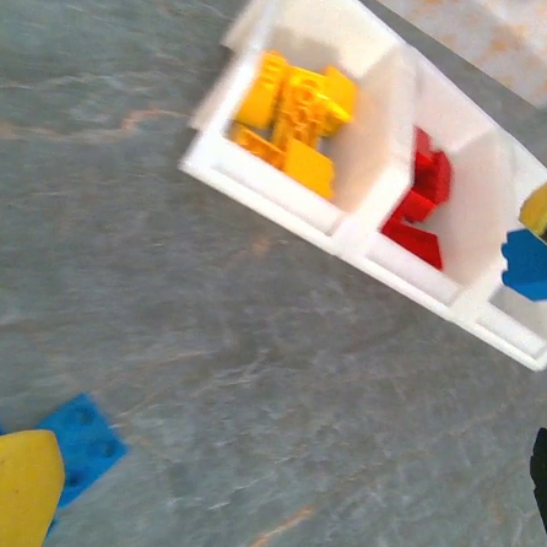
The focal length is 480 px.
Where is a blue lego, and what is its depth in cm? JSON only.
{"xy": [90, 445], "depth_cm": 19.2}
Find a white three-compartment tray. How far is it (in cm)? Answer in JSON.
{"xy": [310, 21], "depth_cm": 36.8}
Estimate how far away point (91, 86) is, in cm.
29.1
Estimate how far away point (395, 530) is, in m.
0.317
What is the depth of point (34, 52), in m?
0.277
